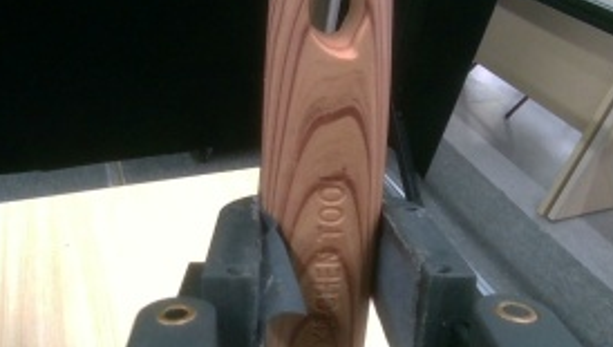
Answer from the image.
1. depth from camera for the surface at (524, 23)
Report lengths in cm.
171.7 centimeters.
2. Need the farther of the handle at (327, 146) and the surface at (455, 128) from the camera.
The surface at (455, 128).
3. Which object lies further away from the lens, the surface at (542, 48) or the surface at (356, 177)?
The surface at (542, 48).
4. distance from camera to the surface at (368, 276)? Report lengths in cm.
9.8 centimeters.
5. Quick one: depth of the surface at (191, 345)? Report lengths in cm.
6.1 centimeters.
